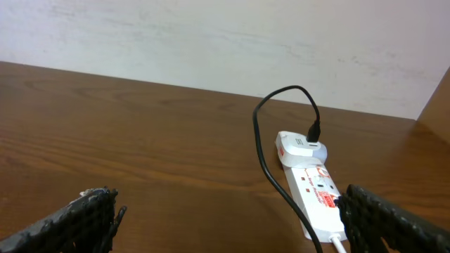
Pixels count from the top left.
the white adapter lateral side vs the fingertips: Right
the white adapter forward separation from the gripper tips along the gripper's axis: 21.5 cm
